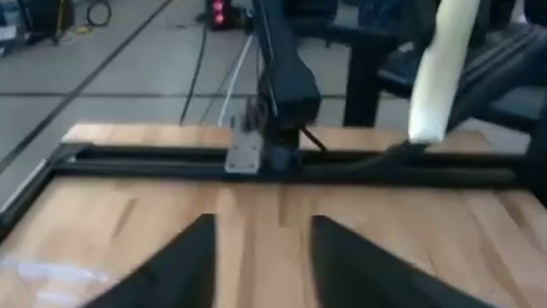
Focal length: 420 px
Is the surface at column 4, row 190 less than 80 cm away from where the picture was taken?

nope

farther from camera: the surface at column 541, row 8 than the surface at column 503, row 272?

nope

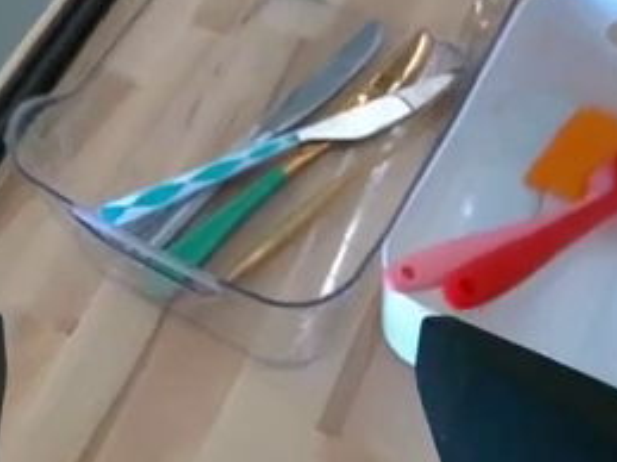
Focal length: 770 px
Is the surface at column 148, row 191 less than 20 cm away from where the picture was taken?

nope

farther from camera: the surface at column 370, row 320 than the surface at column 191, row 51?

nope

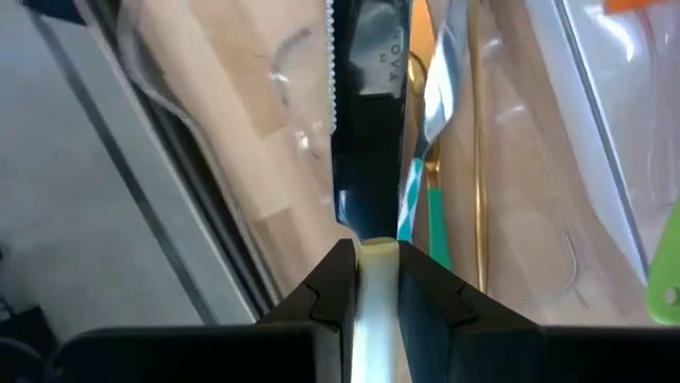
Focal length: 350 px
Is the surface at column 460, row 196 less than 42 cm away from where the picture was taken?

yep

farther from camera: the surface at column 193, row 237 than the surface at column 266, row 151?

yep

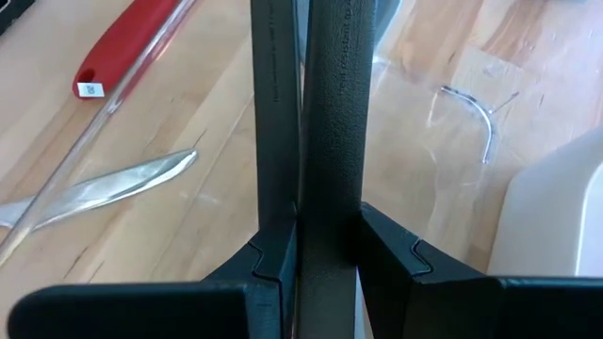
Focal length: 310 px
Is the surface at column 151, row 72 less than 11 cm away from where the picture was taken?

nope

